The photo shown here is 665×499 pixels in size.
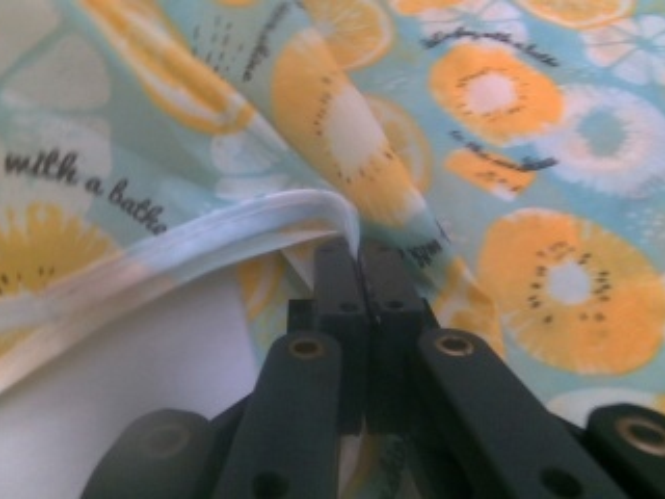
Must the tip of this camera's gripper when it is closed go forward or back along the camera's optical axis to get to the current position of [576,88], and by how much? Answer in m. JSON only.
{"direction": "forward", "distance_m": 0.047}

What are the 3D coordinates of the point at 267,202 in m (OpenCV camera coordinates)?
(-0.015, -0.011, 0.103)

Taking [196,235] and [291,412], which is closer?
[291,412]

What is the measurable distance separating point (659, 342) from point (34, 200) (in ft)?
0.515

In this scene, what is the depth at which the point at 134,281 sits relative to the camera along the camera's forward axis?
0.315 ft

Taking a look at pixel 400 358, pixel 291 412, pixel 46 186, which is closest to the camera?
pixel 291 412

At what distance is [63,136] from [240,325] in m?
0.072

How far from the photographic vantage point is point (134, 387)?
3.47 inches

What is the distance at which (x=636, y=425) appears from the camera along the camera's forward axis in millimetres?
58

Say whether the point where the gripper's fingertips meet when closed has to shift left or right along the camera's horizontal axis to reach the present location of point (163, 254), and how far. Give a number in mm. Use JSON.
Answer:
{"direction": "left", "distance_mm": 41}

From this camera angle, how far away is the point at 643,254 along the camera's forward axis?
4.90 inches

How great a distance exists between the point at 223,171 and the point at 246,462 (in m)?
0.083

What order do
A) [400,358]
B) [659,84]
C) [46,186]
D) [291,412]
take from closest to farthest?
[291,412], [400,358], [46,186], [659,84]

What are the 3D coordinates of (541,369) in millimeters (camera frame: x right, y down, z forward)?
(43, 25, 96)

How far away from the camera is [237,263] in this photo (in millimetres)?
103

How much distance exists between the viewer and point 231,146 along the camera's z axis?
11.9 centimetres

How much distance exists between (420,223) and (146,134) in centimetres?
7.6

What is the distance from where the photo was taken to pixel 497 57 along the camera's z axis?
0.168m

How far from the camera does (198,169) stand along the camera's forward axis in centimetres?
11.8

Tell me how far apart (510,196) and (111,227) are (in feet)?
0.361

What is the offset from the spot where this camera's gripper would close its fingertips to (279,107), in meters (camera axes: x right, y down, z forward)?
(-0.018, -0.046, 0.014)

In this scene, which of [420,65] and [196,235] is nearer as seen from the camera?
[196,235]

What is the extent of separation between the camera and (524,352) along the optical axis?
0.096 metres

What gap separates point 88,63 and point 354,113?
2.95 inches

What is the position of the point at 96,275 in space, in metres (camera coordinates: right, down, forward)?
(-0.052, 0.006, 0.096)

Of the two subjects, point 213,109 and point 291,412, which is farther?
point 213,109

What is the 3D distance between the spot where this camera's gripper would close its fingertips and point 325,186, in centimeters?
2.3
